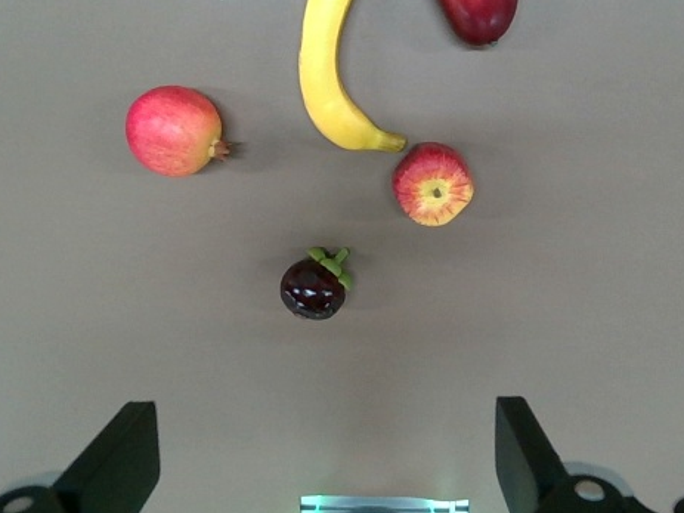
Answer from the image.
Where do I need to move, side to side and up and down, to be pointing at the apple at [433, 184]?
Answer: 2.6 inches right and 1.7 inches up
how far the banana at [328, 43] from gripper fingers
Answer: 14.1 inches
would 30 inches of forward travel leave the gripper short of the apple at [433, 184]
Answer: No
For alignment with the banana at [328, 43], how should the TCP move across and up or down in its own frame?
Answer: 0.8 inches left and 6.3 inches up
